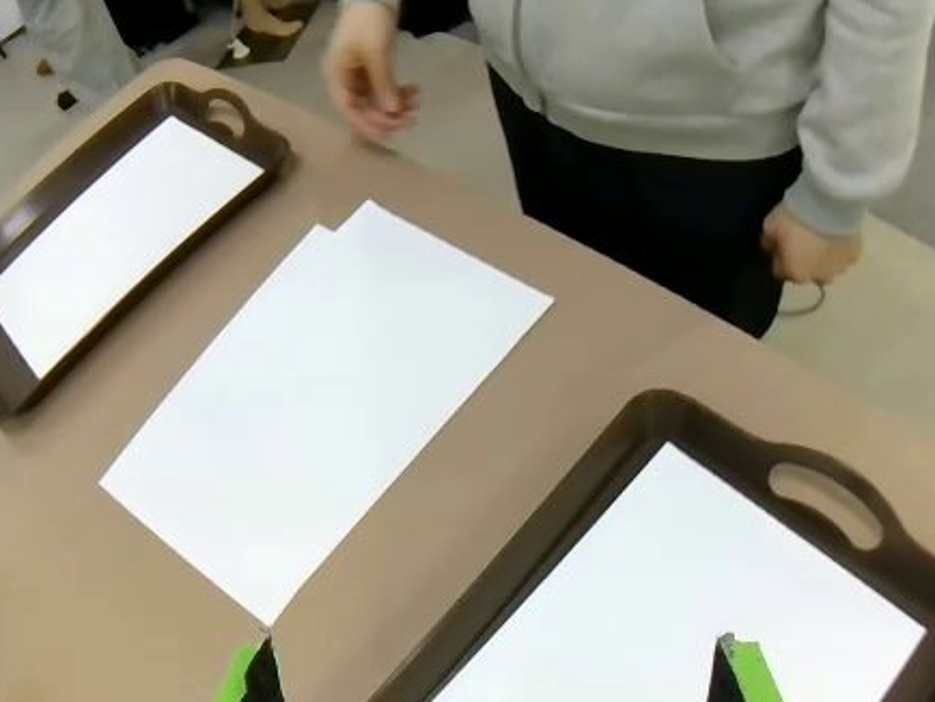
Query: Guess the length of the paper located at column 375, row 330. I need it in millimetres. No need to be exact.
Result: Approx. 325 mm
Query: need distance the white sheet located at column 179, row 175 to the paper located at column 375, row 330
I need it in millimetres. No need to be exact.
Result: Approx. 329 mm
